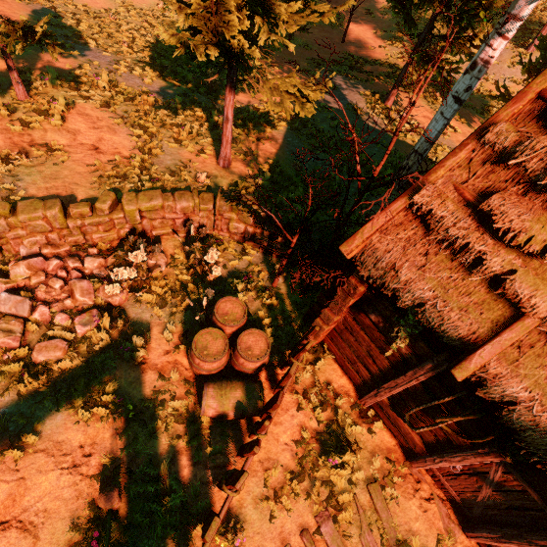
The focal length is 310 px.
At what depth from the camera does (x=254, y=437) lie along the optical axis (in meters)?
5.76

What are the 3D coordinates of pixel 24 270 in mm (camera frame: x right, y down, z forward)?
(-4774, -53, 6106)

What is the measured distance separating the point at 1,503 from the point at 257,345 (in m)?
4.39

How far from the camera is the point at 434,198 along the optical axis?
4.03 metres

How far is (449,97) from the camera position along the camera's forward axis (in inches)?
365

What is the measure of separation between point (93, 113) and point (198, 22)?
613 cm

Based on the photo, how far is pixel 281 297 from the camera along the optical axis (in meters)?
7.68

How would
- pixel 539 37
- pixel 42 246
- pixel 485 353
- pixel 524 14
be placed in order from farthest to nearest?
pixel 539 37, pixel 524 14, pixel 42 246, pixel 485 353

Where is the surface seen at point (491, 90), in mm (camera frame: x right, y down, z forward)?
(13352, -11145, 19313)

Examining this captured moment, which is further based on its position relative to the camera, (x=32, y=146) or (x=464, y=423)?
(x=32, y=146)

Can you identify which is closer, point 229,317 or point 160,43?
point 229,317

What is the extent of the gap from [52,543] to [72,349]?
2889 mm

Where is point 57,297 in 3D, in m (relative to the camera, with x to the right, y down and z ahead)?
(-4.32, 0.49, 6.35)

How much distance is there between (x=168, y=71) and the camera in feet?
42.8

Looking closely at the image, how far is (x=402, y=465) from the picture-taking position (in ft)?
19.9

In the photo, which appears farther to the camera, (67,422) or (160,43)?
(160,43)

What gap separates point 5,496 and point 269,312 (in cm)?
528

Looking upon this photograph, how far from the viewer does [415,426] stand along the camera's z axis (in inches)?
226

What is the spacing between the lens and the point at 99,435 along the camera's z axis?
5.25m

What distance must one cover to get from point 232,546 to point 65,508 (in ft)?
8.58

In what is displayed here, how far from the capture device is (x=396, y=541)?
17.5ft

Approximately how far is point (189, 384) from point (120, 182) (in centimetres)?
586

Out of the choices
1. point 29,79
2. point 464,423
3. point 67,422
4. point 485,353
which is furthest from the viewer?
point 29,79
